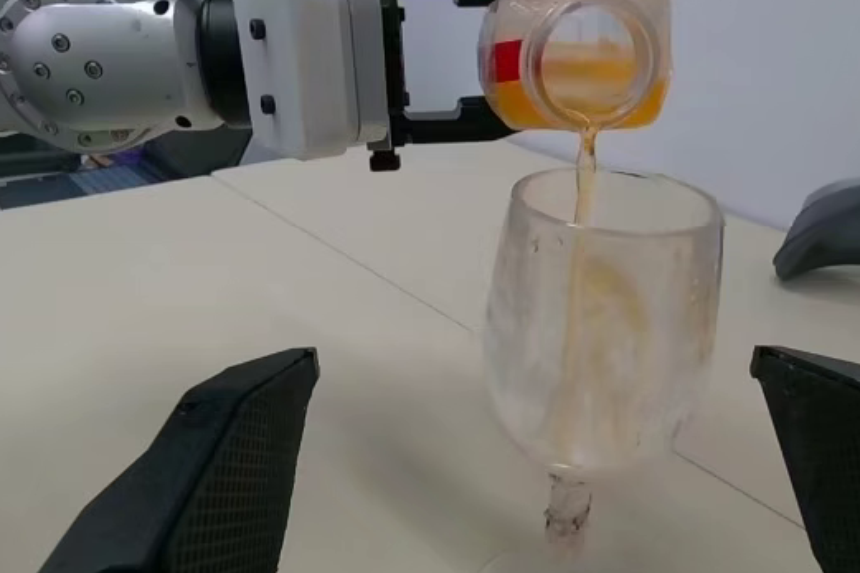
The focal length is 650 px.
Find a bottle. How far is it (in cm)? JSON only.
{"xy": [571, 50], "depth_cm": 18.7}
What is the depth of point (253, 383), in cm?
7.9
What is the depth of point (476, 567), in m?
0.277
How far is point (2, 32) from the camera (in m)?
0.218
